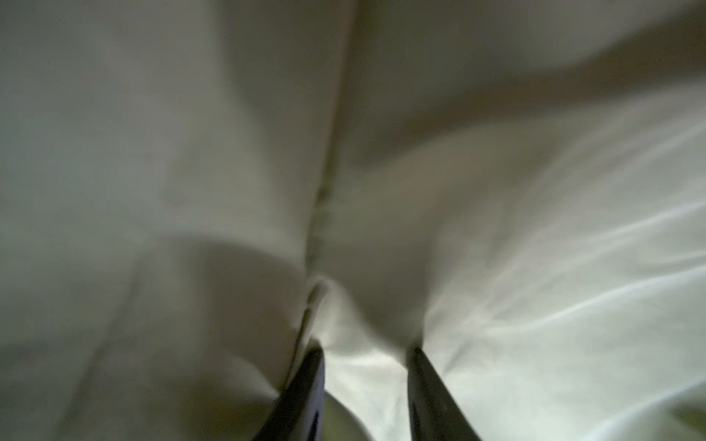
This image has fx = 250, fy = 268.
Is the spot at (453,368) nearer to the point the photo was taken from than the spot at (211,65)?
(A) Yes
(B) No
B
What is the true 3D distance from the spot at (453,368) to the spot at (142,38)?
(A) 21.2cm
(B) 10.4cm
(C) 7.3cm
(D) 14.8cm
D
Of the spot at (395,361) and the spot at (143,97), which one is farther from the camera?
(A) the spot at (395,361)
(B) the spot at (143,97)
A
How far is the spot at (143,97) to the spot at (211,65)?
1.7cm.
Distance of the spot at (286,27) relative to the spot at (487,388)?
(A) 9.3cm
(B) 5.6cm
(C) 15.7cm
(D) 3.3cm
C
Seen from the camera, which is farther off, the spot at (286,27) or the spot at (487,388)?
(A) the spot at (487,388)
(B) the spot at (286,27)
A
